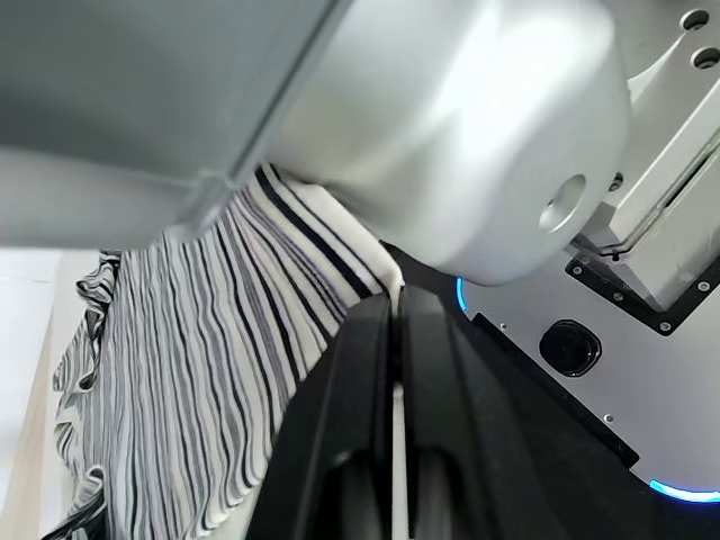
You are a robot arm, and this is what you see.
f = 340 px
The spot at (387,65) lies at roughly 84mm from the camera.
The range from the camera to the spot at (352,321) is 76mm.
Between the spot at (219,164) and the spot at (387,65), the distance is 48mm.
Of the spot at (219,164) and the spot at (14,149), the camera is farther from the spot at (219,164).
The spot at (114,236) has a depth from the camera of 63mm.
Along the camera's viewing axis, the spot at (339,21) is 67mm out.
